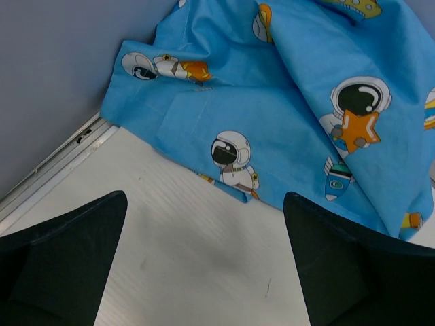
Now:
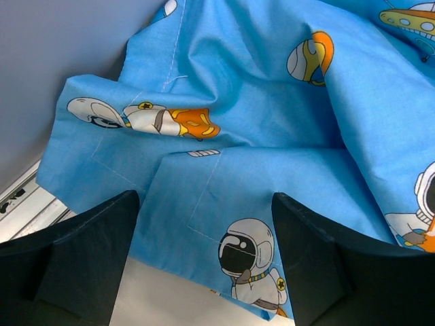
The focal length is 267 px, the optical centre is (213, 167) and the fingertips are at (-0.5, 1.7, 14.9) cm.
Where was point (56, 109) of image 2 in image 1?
[114, 65]
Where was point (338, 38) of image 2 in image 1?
[276, 8]
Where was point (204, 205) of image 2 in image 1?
[202, 121]
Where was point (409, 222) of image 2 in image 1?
[330, 120]
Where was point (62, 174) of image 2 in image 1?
[115, 109]
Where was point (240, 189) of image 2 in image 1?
[225, 111]
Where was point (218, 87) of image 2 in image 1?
[210, 48]
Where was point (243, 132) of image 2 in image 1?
[229, 78]
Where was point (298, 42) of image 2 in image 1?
[255, 13]
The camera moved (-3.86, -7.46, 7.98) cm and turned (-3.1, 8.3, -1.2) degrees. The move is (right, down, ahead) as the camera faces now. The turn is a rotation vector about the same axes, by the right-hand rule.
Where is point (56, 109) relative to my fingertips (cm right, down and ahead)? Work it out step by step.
Same point in image 1: (114, 65)
Lens distortion: small
Corrected for the turn = (114, 65) rotated by (3.1, -8.3, 1.2) degrees = (67, 38)
Parallax in y = 38 - 109 = -71 px
Pixels from centre = 38 - 167 = -129 px
Depth = (focal length * move down - pixels from centre * move ahead) / parallax = (267 * (-7.46) - (-129) * 7.98) / (-71) = (-1991.82 - (-1029.42)) / (-71) = -962.4 / (-71) = 13.6 cm
Right of the camera: about -8.2 cm
Down from the camera: about -3.0 cm
Offset = (right, down, depth) - fingertips = (-8.2, -3.0, 13.6) - (-0.5, 1.7, 14.9) = (-7.7, -4.7, -1.3) cm
Would closing now pinch that exact spot? no
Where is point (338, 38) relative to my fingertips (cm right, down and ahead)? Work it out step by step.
Same point in image 1: (276, 8)
Lens distortion: small
Corrected for the turn = (276, 8) rotated by (3.1, -8.3, 1.2) degrees = (241, -7)
Parallax in x = 241 - 338 = -97 px
Pixels from centre = 241 - 213 = 28 px
Depth = (focal length * move right - pixels from centre * move ahead) / parallax = (267 * (-3.86) - 28 * 7.98) / (-97) = (-1030.62 - 223.44) / (-97) = -1254.06 / (-97) = 12.9 cm
Right of the camera = (x - centre x) * depth / focal length = (338 - 213) * 12.9 / 267 = 6.0 cm
Down from the camera = (y - centre y) * depth / focal length = (38 - 167) * 12.9 / 267 = -6.2 cm
Offset = (right, down, depth) - fingertips = (6.0, -6.2, 12.9) - (-0.5, 1.7, 14.9) = (6.5, -7.9, -2.0) cm
Would closing now pinch that exact spot? no
